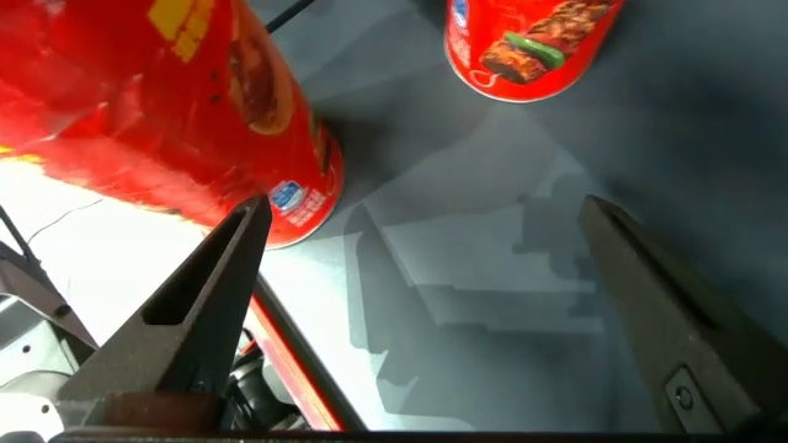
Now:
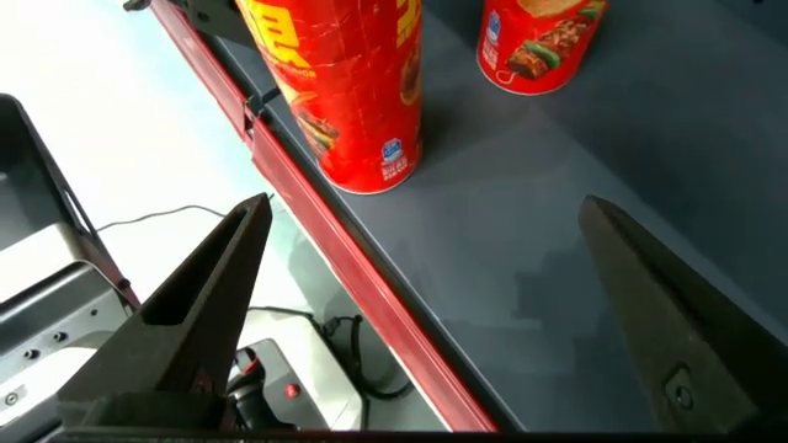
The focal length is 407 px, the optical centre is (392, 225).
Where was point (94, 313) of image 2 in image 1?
[26, 349]
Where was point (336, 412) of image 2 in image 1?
hidden
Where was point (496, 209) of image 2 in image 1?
[466, 283]
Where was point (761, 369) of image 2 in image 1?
on the gripper
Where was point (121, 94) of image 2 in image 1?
hidden
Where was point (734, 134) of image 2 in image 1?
out of view
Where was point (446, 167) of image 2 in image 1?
[397, 218]
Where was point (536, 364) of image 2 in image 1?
out of view
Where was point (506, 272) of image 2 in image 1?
[477, 380]
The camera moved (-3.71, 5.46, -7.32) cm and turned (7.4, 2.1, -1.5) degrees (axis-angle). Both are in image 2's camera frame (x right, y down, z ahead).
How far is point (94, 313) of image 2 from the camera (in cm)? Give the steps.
In image 1: (26, 349)
Lens distortion: small
With the camera's turn undone = (26, 349) rotated by (-7.4, -2.1, 1.5) degrees = (-25, 404)
Parallax in x = -25 − 94 = -119 px
Pixels from centre = -25 − 392 = -417 px
Depth = (focal length × move right − pixels from centre × move ahead) / parallax = (407 × (-3.71) − (-417) × (-7.32)) / (-119) = (-1509.97 − 3052.44) / (-119) = -4562.41 / (-119) = 38.3 cm
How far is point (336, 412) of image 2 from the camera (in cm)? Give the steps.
In image 1: hidden, so can't triangulate
Depth by eye ≈ 87.0 cm
